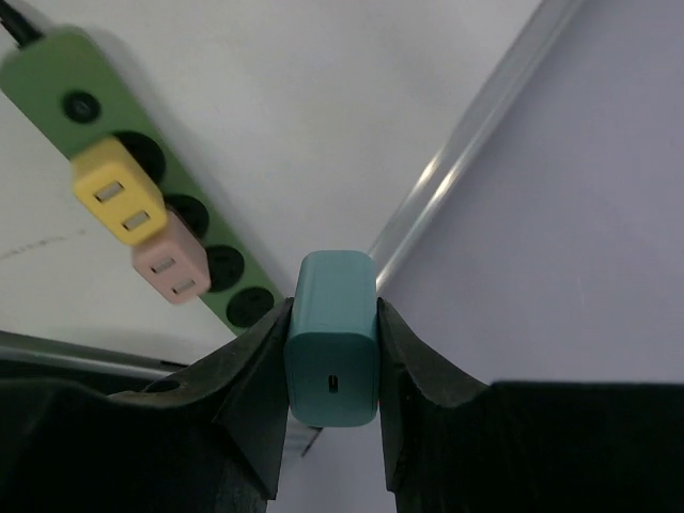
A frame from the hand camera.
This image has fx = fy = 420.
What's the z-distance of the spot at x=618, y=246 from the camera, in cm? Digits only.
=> 32.4
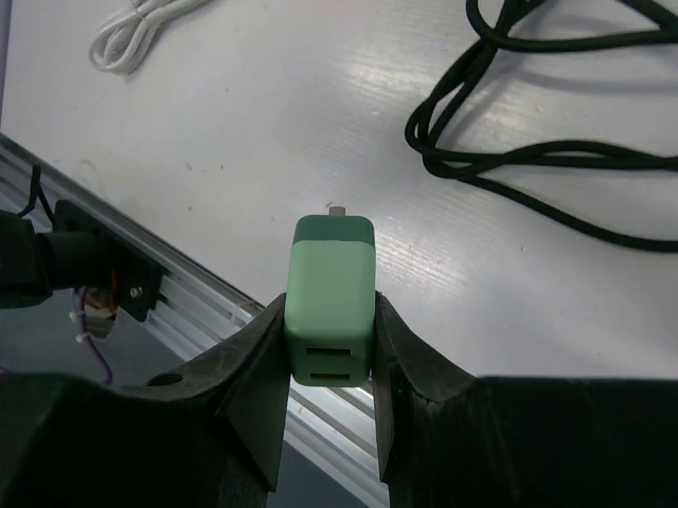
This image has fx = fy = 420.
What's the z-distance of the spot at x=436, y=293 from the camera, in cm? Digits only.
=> 29.4
